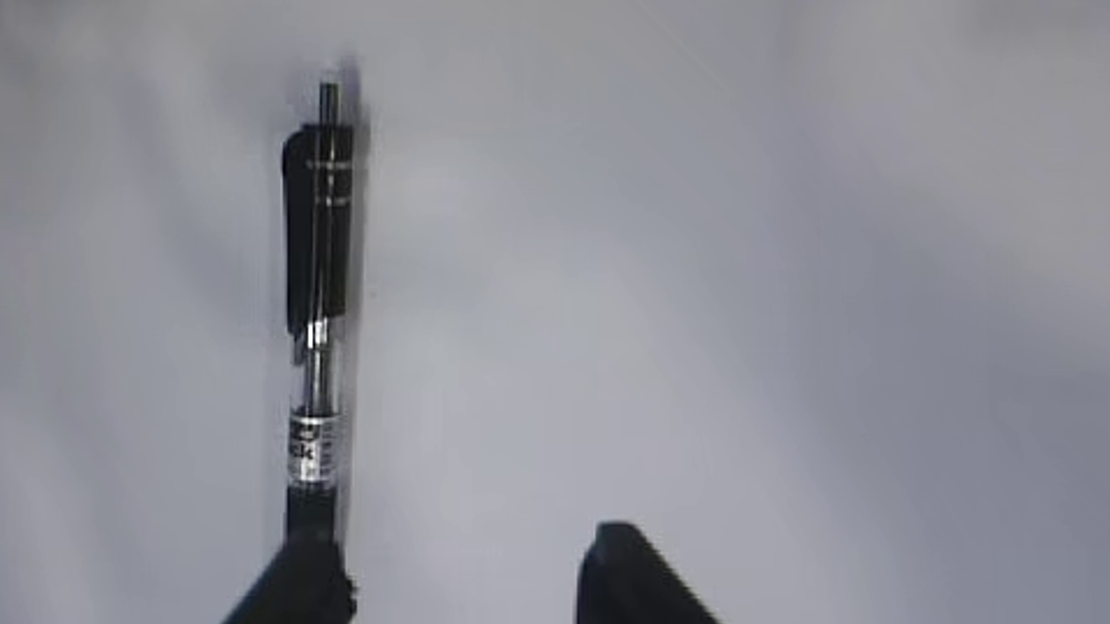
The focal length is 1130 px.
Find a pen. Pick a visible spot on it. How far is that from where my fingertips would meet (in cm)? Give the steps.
Where the fingertips would meet: at (452, 559), depth ≈ 12.1 cm
Pen: at (323, 149), depth ≈ 24.5 cm
Forward = object depth - fingertip depth = 24.5 - 12.1 = 12.4 cm
Right of the fingertips ≈ -2.9 cm
Down from the fingertips ≈ -6.2 cm
Straight-line distance = sqrt(forward^2 + right^2 + down^2) = sqrt(12.4^2 + (-2.9)^2 + (-6.2)^2) = 14.2 cm
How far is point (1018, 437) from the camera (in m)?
0.224
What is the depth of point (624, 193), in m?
0.237
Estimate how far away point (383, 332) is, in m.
0.262
